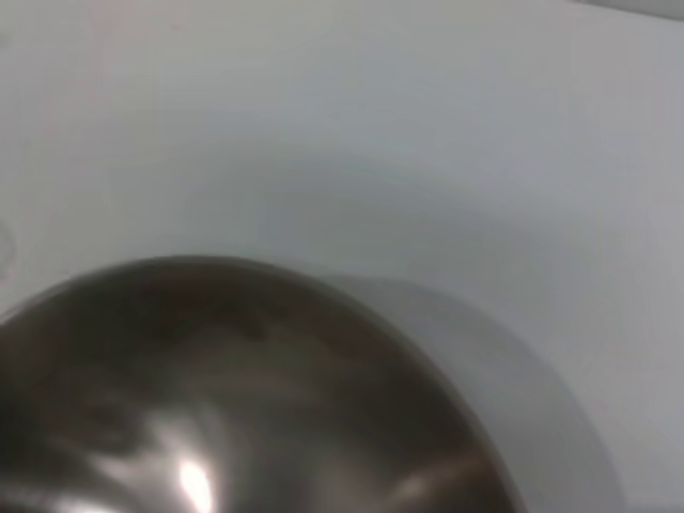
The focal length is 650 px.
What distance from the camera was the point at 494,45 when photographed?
0.33 metres

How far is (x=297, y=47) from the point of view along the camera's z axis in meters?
0.35

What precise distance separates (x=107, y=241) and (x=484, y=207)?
0.18 m

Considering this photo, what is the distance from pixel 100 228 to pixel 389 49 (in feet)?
0.57

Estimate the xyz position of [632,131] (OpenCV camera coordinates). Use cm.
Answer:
(13.0, -5.8, 30.1)

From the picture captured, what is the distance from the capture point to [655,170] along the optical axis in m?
0.29

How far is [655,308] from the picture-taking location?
27.0 cm

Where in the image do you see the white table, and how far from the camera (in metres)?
(428, 128), 0.320 metres

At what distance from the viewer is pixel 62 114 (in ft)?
1.17

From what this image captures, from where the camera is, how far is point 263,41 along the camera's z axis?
35.6 centimetres

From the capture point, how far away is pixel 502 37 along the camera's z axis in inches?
13.14

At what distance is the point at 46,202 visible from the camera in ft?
1.10

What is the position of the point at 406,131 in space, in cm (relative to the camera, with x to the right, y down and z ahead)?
(2.8, -6.3, 32.2)

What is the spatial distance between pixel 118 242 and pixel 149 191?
30 millimetres

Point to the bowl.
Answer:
[236,397]

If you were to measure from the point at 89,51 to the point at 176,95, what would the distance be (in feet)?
0.22
